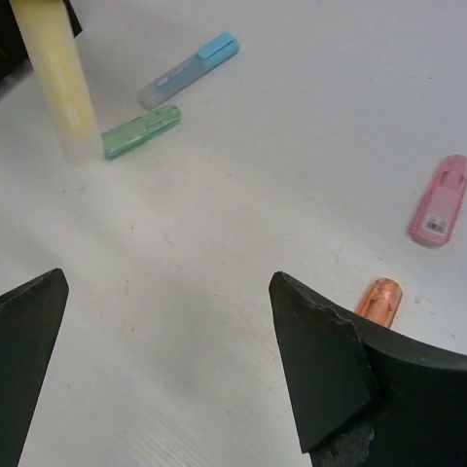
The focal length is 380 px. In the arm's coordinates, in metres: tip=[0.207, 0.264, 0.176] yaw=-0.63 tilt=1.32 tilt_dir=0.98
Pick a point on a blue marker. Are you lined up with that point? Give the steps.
Blue marker: pixel (223, 48)
Going straight down, the gripper lands at: (207, 346)
Gap right in the picture: about 0.025 m
Gap up in the picture: about 0.292 m
Picture right, in the arm's axes = (cos(yaw), sin(yaw)) = (cos(-0.63), sin(-0.63)) = (0.808, -0.589)
Picture up, in the arm's axes = (-sin(yaw), cos(yaw)) = (0.589, 0.808)
Move = gap right * picture right + gap up * picture up = 0.025 * (0.808, -0.589) + 0.292 * (0.589, 0.808) = (0.192, 0.221) m
New position = tip + move = (0.207, 0.264) + (0.192, 0.221) = (0.399, 0.485) m
Length of the move = sqrt(0.192^2 + 0.221^2) = 0.293 m
Lined up (within 0.02 m)? 0.293 >= 0.02, so no
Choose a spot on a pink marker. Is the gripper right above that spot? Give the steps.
Pink marker: pixel (437, 214)
Going straight down, the gripper lands at: (207, 346)
Gap right in the picture: about 0.182 m
Gap up in the picture: about 0.093 m
Picture right, in the arm's axes = (cos(yaw), sin(yaw)) = (cos(-0.63), sin(-0.63)) = (0.808, -0.589)
Picture up, in the arm's axes = (-sin(yaw), cos(yaw)) = (0.589, 0.808)
Move = gap right * picture right + gap up * picture up = 0.182 * (0.808, -0.589) + 0.093 * (0.589, 0.808) = (0.202, -0.032) m
New position = tip + move = (0.207, 0.264) + (0.202, -0.032) = (0.409, 0.232) m
Length of the move = sqrt(0.202^2 + (-0.032)^2) = 0.205 m
Lined up (within 0.02 m)? 0.205 >= 0.02, so no
